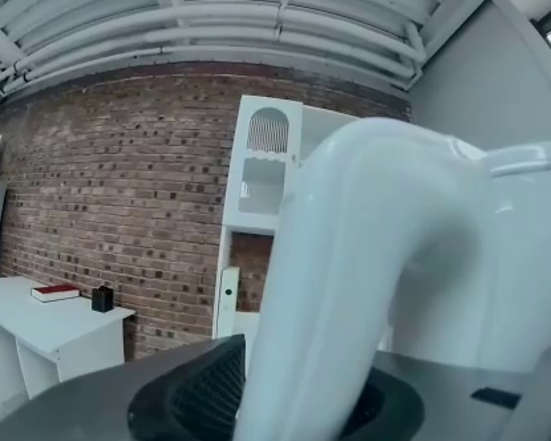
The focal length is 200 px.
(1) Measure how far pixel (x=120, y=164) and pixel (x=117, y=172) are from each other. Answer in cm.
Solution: Around 6.0 cm, point to point.
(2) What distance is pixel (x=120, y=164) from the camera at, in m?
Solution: Looks like 1.170 m.
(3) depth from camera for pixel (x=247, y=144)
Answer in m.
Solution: It's about 0.912 m away.
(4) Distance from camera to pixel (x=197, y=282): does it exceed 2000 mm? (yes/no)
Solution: No
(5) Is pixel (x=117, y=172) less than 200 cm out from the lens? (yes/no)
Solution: Yes
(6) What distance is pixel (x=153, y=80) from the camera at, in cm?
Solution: The camera is 130.4 cm from pixel (x=153, y=80).
